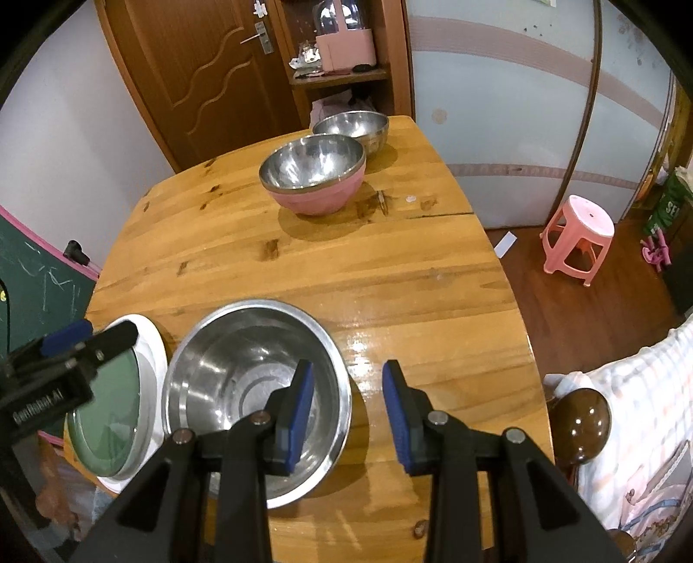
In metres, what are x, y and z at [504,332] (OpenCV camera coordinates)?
(0.135, 0.029, 0.198)

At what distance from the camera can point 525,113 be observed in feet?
1.895

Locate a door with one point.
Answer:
(191, 74)

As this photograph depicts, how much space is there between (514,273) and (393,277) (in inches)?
38.84

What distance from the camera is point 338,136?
0.924ft

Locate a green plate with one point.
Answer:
(113, 403)

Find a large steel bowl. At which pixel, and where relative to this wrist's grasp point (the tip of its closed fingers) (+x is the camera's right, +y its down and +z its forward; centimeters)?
(234, 373), offset (-9.9, 2.8, 8.0)

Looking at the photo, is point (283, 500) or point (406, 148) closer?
point (283, 500)

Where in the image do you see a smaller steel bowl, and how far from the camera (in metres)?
[353,128], 0.349 metres

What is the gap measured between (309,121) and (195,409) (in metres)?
1.425

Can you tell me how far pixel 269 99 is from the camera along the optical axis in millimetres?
1029

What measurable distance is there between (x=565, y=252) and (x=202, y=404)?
1224 mm

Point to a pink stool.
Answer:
[578, 234]

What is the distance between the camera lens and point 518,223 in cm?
105.0

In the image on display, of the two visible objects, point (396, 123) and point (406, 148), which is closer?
point (406, 148)

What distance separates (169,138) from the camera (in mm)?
1076

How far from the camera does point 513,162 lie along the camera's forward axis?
76.4 centimetres

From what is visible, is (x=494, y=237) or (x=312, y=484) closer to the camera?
(x=312, y=484)

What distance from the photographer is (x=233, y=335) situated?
201 millimetres

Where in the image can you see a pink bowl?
(316, 182)

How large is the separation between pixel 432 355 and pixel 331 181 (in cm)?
18.1

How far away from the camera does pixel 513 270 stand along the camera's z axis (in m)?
0.969

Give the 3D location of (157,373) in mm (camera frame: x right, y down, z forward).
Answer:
(-192, 76, 209)
